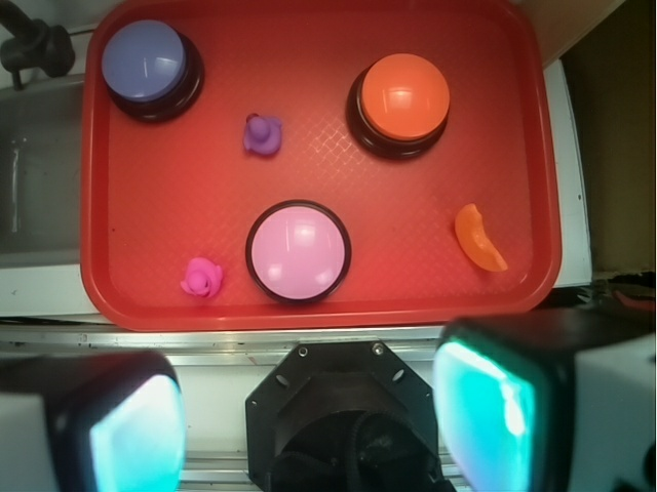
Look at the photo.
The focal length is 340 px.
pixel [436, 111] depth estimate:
26 cm
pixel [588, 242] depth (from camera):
30 cm
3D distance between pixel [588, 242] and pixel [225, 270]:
34 cm
